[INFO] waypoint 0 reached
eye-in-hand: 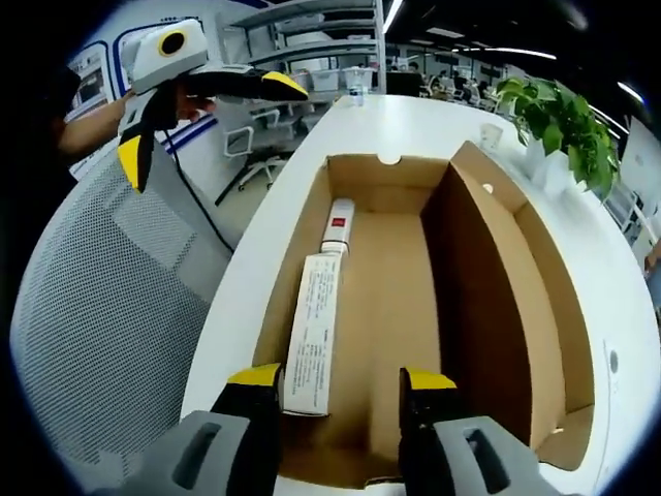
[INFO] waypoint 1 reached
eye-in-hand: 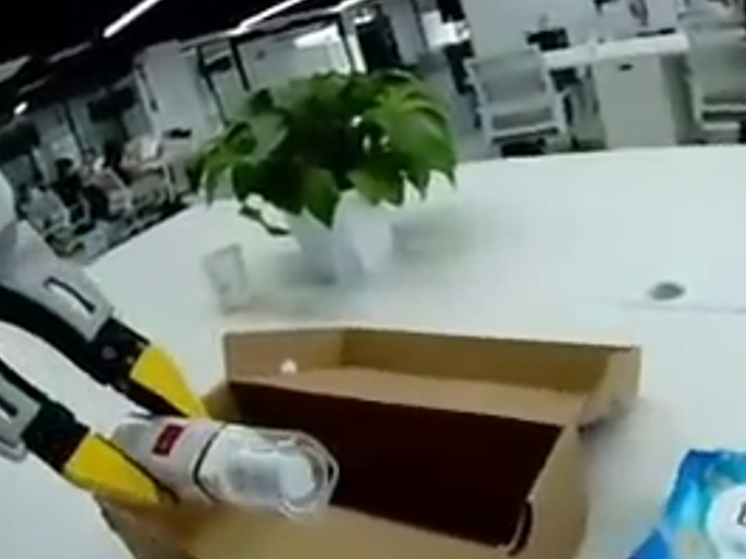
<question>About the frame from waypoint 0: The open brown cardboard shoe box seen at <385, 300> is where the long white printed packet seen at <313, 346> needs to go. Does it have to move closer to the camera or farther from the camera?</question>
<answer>farther</answer>
